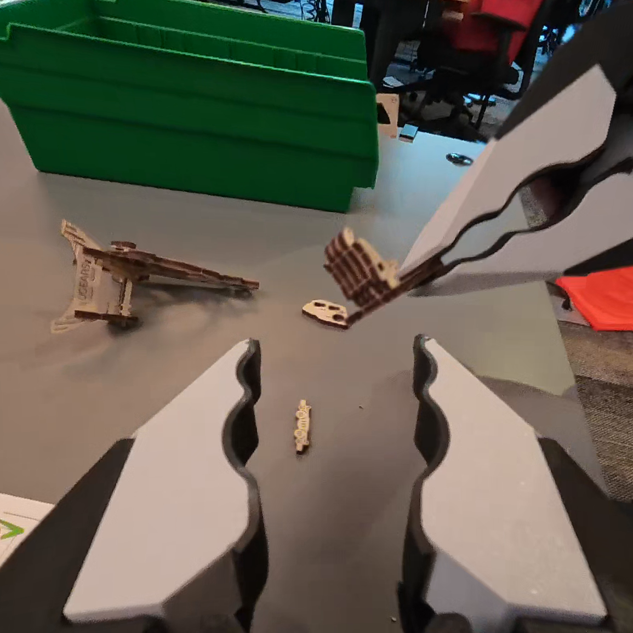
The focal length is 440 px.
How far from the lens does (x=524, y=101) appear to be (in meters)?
0.178

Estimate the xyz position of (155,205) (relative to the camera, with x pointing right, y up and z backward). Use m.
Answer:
(-0.129, 0.085, -0.384)

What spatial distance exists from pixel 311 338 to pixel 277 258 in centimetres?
9.2

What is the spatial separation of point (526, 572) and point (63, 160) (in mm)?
443

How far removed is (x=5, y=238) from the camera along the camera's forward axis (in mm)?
324

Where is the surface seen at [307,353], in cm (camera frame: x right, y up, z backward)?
(-0.5, -2.4, -26.6)

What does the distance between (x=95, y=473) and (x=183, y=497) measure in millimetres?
19

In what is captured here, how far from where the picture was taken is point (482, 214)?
0.603ft

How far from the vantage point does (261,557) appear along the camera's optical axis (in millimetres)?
72

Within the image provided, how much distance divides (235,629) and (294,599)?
122 mm

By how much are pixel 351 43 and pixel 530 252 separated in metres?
0.417

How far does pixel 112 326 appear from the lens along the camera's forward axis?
26.5cm

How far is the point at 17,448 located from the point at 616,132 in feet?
0.933

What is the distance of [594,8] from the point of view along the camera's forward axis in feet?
16.038

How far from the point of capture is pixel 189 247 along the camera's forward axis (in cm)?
34.2

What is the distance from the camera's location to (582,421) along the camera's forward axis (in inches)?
9.63

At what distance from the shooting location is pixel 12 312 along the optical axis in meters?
0.265

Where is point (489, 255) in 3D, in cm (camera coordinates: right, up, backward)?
(7.2, 2.4, -18.6)

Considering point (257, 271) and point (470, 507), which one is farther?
point (257, 271)
